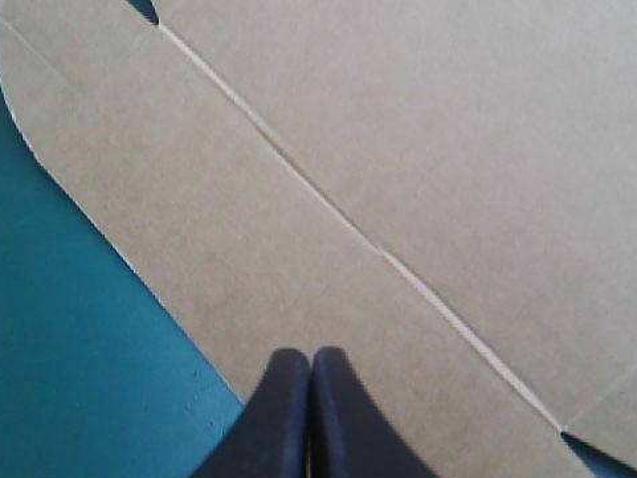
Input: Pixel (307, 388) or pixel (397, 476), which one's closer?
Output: pixel (397, 476)
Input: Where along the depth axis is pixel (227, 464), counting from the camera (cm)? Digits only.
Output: 8.1
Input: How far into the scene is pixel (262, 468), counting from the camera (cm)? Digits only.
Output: 8.0
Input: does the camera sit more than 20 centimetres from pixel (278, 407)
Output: no
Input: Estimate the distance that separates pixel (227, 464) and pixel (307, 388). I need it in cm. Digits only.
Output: 2.4
